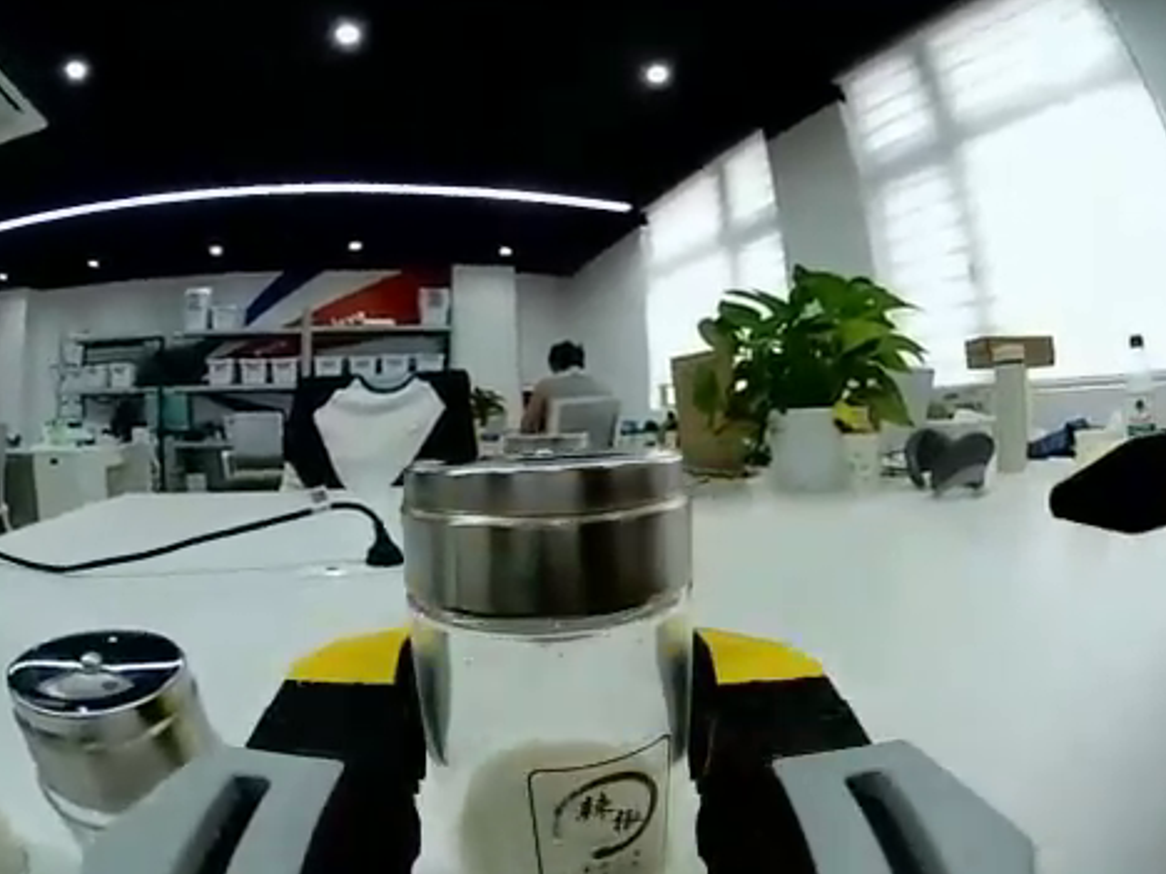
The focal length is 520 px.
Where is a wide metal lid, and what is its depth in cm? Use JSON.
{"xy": [546, 534], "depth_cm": 7.7}
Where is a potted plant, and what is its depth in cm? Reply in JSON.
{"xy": [818, 347], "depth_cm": 71.8}
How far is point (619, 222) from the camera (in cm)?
469.7
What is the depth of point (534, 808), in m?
0.073
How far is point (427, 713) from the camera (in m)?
0.086
